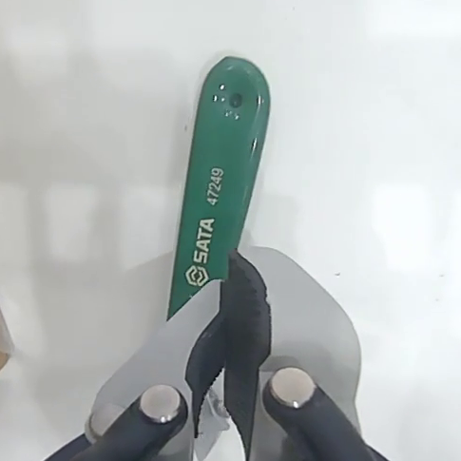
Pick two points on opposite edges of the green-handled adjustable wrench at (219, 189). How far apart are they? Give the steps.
Actual size ≈ 2.0 cm
Endpoints: (185, 184), (251, 195)
Size in pixels = √((251 - 185)² + (195 - 184)²) = 67 px
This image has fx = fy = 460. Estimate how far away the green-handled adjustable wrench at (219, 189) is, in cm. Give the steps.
Depth = focal length × actual size / size in pixels = 460 × 2.0 / 67 = 13.7 cm
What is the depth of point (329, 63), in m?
0.131
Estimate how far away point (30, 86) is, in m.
0.144
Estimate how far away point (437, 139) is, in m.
0.135
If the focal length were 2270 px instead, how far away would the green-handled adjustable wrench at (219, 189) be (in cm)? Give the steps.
Depth = focal length × actual size / size in pixels = 2270 × 2.0 / 67 = 67.8 cm
